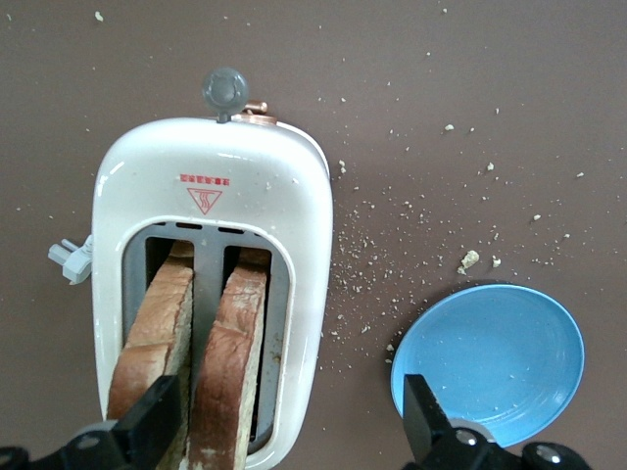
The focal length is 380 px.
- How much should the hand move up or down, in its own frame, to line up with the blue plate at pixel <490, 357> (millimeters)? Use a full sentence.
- The gripper's vertical error to the blue plate at pixel <490, 357>, expressed in its own frame, is 84 millimeters down.
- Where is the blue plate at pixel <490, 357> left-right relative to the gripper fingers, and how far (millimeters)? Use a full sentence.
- For the fingers to line up with the blue plate at pixel <490, 357>, the hand should shift 194 millimeters to the right.
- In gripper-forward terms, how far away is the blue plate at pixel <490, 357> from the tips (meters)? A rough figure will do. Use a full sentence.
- Moving straight along its axis, the tool tip reaches the level of the blue plate at pixel <490, 357> after 0.23 meters.
